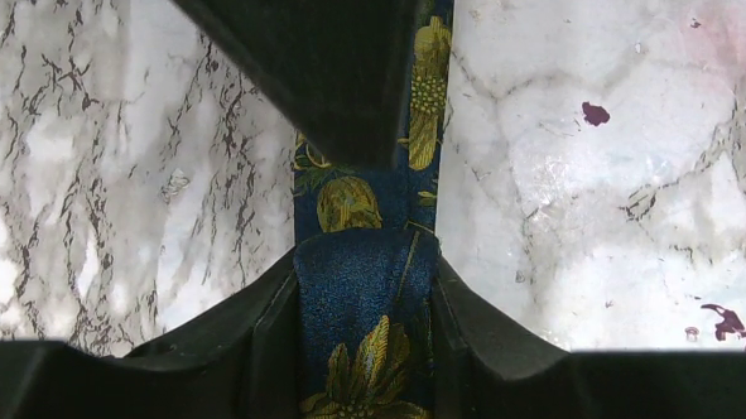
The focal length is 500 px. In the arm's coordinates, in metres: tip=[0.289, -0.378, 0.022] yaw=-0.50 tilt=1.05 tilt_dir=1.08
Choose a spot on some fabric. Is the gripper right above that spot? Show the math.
Fabric: pixel (366, 251)
Spot straight below the gripper: (369, 262)
Error right in the picture: about 0.002 m
Error up in the picture: about 0.001 m
Picture right, in the arm's axes = (cos(yaw), sin(yaw)) = (cos(-0.50), sin(-0.50)) = (0.878, -0.479)
Picture up, in the arm's axes = (-sin(yaw), cos(yaw)) = (0.479, 0.878)
Move = error right * picture right + error up * picture up = 0.002 * (0.878, -0.479) + 0.001 * (0.479, 0.878) = (0.002, 0.000) m
New position = tip + move = (0.289, -0.378) + (0.002, 0.000) = (0.291, -0.378) m
Length of the move = sqrt(0.002^2 + 0.000^2) = 0.002 m
Lined up (within 0.02 m)? 0.002 < 0.02, so yes
